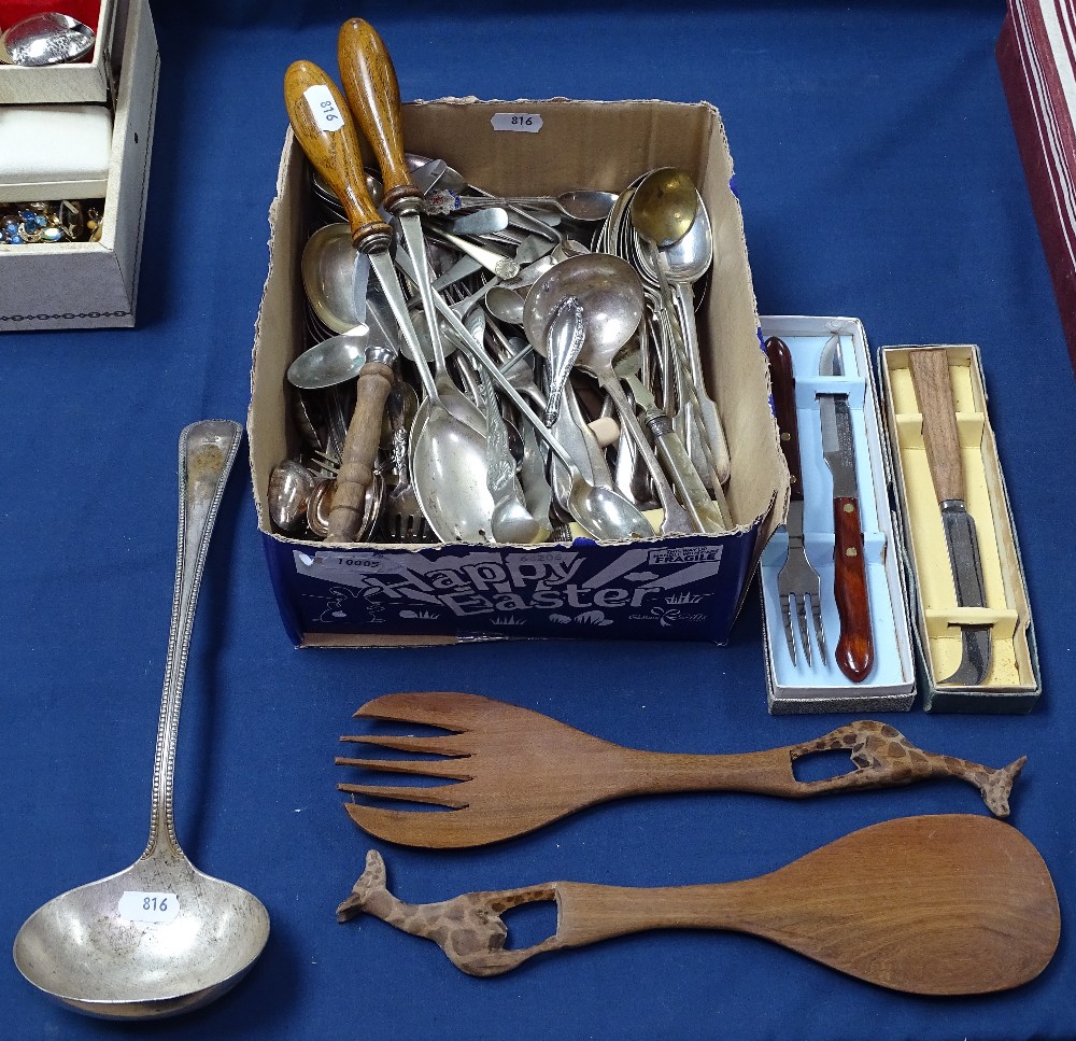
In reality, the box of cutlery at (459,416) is 24 centimeters wide.
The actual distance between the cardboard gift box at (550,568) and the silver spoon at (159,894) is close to 21 centimeters.
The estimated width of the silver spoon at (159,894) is 9 centimeters.
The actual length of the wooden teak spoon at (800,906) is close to 29 centimeters.
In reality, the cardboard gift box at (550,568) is 24 centimeters wide.
